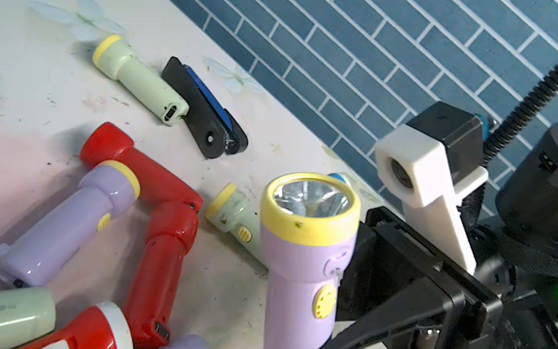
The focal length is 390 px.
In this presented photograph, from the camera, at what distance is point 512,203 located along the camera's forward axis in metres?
0.251

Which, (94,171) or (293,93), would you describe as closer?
(94,171)

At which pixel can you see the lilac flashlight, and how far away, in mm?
(300,262), 180 mm

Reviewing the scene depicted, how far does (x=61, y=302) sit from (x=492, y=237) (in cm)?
31.8

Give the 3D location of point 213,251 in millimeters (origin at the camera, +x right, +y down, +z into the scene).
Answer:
(-67, 74, 417)

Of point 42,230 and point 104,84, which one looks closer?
point 42,230

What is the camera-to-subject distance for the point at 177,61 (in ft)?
1.751

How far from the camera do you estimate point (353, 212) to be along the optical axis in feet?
0.586

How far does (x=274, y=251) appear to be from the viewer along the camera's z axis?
181 millimetres

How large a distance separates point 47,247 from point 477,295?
0.954 feet

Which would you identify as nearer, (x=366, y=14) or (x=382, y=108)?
(x=366, y=14)

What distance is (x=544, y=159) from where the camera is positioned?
23.1 centimetres

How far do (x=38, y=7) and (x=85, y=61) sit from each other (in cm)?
9.5

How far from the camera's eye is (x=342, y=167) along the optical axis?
2.254ft

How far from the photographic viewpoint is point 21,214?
0.337 metres

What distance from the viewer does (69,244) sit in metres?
0.313

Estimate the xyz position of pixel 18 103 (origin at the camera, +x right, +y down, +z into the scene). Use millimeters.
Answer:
(-257, -67, 402)

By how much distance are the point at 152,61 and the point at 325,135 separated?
1.125 ft
